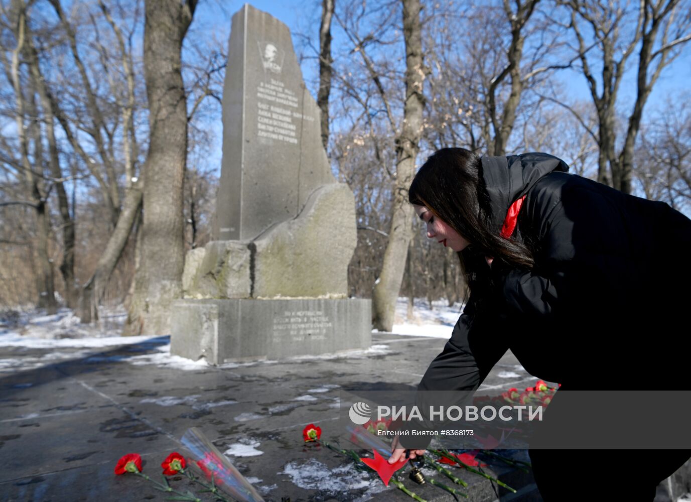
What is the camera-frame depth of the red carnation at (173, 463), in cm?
205.3
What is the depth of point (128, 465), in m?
2.066
